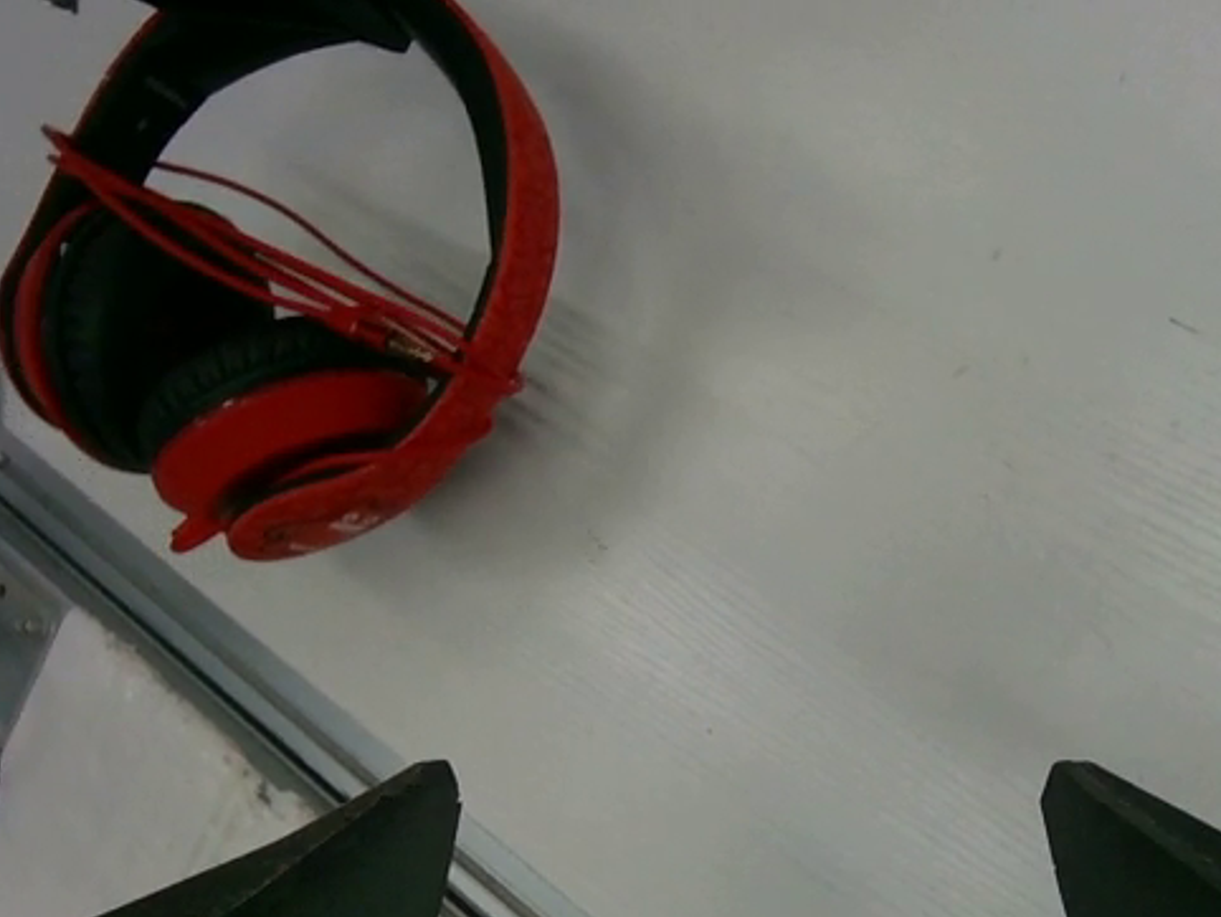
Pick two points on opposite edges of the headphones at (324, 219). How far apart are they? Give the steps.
Real size ≈ 17.7 cm
Endpoints: (90, 454), (495, 49)
Size in pixels = sqrt((495 - 90)^2 + (454 - 49)^2) = 573 px
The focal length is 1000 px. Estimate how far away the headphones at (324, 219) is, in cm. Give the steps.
Depth = focal length * real size / size in pixels = 1000 * 17.7 / 573 = 30.9 cm
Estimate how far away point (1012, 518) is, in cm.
30.9
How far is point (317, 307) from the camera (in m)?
0.300
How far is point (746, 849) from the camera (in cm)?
33.7
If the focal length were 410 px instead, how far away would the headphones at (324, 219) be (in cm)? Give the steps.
Depth = focal length * real size / size in pixels = 410 * 17.7 / 573 = 12.7 cm
